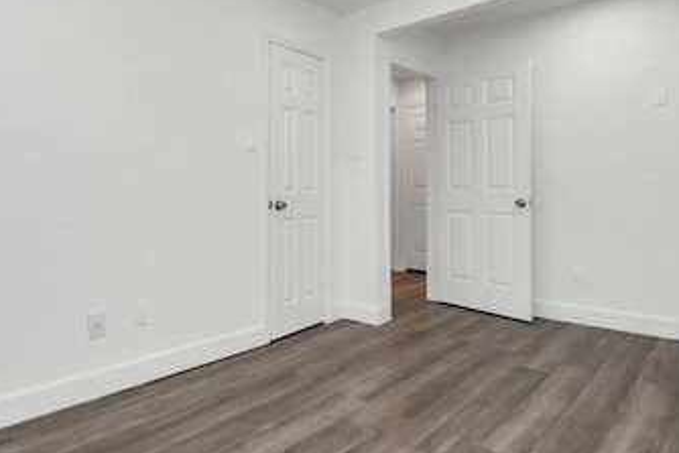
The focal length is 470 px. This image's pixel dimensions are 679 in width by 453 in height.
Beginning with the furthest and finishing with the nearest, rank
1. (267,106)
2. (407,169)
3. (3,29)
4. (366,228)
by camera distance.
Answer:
1. (407,169)
2. (366,228)
3. (267,106)
4. (3,29)

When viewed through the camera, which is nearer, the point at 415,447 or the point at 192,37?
the point at 415,447

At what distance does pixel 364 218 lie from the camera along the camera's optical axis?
3.85m

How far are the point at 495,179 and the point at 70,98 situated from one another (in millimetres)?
3324

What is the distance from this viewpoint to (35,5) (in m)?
2.03

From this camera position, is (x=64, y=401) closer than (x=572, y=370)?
Yes

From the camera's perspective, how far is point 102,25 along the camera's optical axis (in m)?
2.30

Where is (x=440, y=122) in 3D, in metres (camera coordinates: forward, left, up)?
(4.51, -0.91, 1.01)

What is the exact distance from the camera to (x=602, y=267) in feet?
13.0

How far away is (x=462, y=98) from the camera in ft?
14.2

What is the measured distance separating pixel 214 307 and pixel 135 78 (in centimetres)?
150

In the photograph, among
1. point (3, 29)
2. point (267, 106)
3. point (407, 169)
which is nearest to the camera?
point (3, 29)

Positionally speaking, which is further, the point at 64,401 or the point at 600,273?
the point at 600,273

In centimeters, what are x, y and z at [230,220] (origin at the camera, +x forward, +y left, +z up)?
(307, 75, 5)

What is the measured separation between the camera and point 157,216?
2.65 meters

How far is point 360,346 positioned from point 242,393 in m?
1.03

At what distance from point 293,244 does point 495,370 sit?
1554 millimetres

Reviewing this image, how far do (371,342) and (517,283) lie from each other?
55.5 inches

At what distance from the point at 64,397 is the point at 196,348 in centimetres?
78

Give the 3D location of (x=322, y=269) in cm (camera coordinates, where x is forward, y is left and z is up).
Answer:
(386, 18, -32)

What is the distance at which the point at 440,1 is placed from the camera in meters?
3.35

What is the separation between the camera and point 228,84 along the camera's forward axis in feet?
9.78

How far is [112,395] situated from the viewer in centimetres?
247
